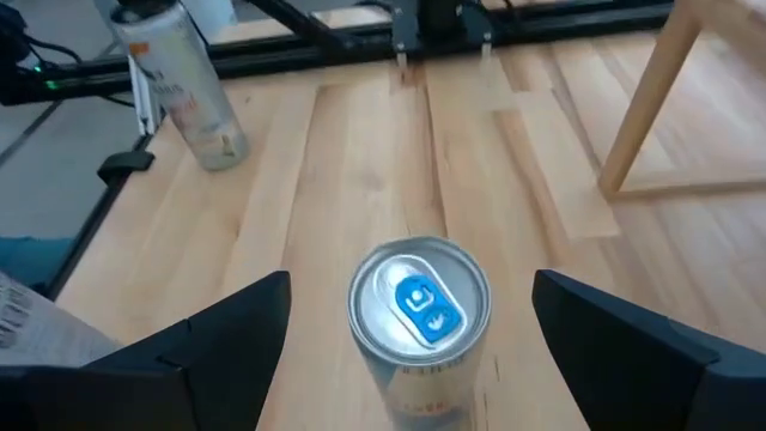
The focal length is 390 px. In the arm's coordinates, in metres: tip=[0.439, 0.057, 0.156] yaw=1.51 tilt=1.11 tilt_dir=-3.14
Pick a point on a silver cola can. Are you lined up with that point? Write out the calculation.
Silver cola can: pixel (419, 292)
Spot straight below the gripper: (422, 331)
Offset right in the picture ≈ 0.000 m
Offset up in the picture ≈ 0.014 m
Picture right, in the arm's axes = (cos(yaw), sin(yaw)) = (cos(1.51), sin(1.51)) = (0.061, 0.998)
Picture up, in the arm's axes = (-sin(yaw), cos(yaw)) = (-0.998, 0.061)
Move = offset right × picture right + offset up × picture up = 0.000 × (0.061, 0.998) + 0.014 × (-0.998, 0.061) = (-0.014, 0.001) m
Goal = tip + move = (0.439, 0.057) + (-0.014, 0.001) = (0.425, 0.058) m
Distance to move = √((-0.014)² + 0.001²) = 0.014 m
Lined up (within 0.02 m)? 0.014 < 0.02, so yes
